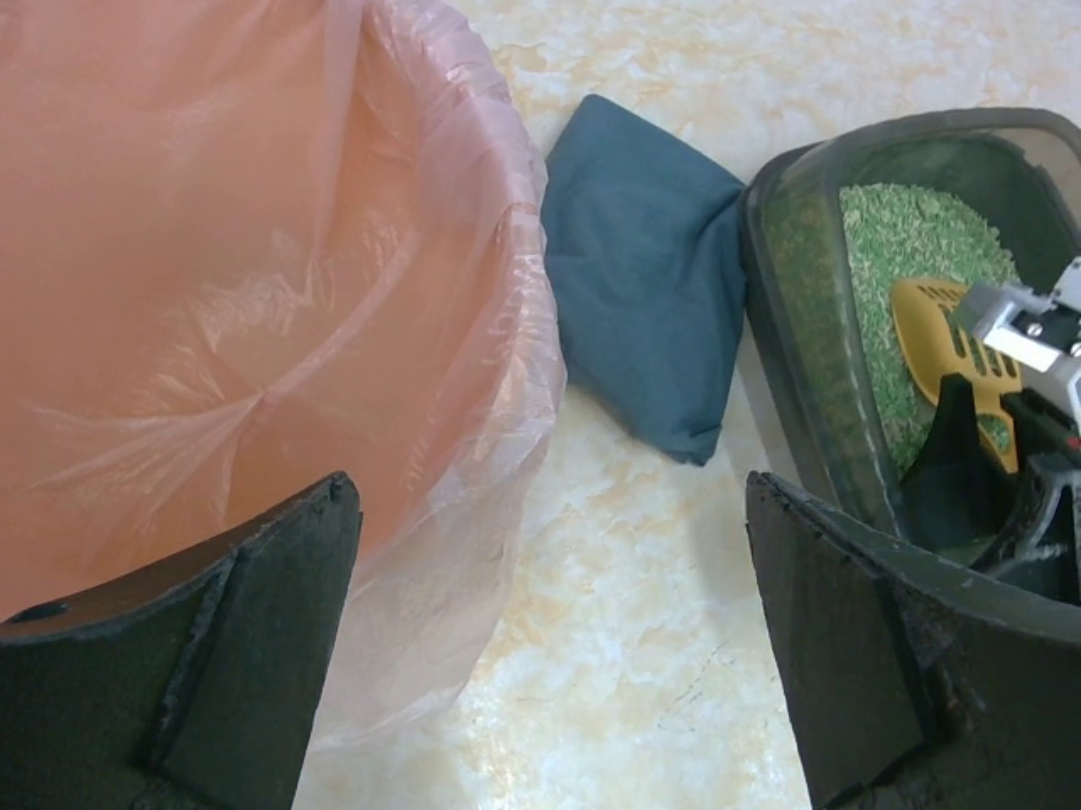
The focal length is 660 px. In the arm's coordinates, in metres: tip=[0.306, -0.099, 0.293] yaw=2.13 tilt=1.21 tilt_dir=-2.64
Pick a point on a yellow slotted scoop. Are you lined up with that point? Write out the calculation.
Yellow slotted scoop: at (936, 350)
Going straight down, the gripper lands at: (493, 583)
Gap right in the picture ≈ 0.275 m
Gap up in the picture ≈ 0.141 m
Picture right, in the arm's axes = (cos(yaw), sin(yaw)) = (cos(2.13), sin(2.13)) = (-0.531, 0.848)
Picture up, in the arm's axes = (-sin(yaw), cos(yaw)) = (-0.848, -0.531)
Move = gap right × picture right + gap up × picture up = 0.275 × (-0.531, 0.848) + 0.141 × (-0.848, -0.531) = (-0.266, 0.158) m
Goal = tip + move = (0.306, -0.099) + (-0.266, 0.158) = (0.040, 0.059) m
Distance to move = √((-0.266)² + 0.158²) = 0.309 m
Lined up (within 0.02 m)? 0.309 ≥ 0.02, so no
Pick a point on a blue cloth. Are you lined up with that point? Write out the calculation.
Blue cloth: at (639, 218)
Going straight down, the gripper lands at: (493, 583)
Gap right in the picture ≈ 0.092 m
Gap up in the picture ≈ 0.245 m
Picture right, in the arm's axes = (cos(yaw), sin(yaw)) = (cos(2.13), sin(2.13)) = (-0.531, 0.848)
Picture up, in the arm's axes = (-sin(yaw), cos(yaw)) = (-0.848, -0.531)
Move = gap right × picture right + gap up × picture up = 0.092 × (-0.531, 0.848) + 0.245 × (-0.848, -0.531) = (-0.257, -0.052) m
Goal = tip + move = (0.306, -0.099) + (-0.257, -0.052) = (0.049, -0.151) m
Distance to move = √((-0.257)² + (-0.052)²) = 0.262 m
Lined up (within 0.02 m)? 0.262 ≥ 0.02, so no
